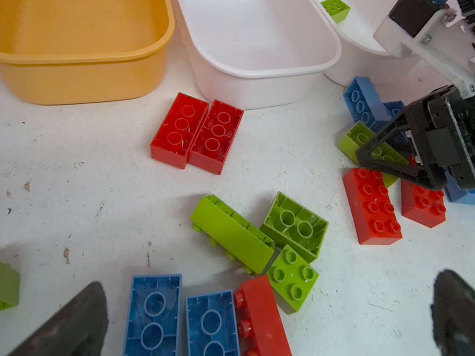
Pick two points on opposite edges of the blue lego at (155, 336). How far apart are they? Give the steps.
Real span ≈ 3.3 cm
Edge pixels: (126, 334), (179, 338)
Span in pixels = √((179 − 126)² + (338 − 334)²) = 53 px
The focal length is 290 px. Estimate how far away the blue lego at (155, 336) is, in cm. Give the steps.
Depth = focal length × real span / span in pixels = 290 × 3.3 / 53 = 18.1 cm
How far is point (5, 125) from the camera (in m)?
0.249
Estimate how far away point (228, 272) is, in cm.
22.3
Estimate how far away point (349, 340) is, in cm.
21.5
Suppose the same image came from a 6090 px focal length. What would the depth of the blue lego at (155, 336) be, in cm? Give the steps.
Depth = focal length × real span / span in pixels = 6090 × 3.3 / 53 = 379.2 cm
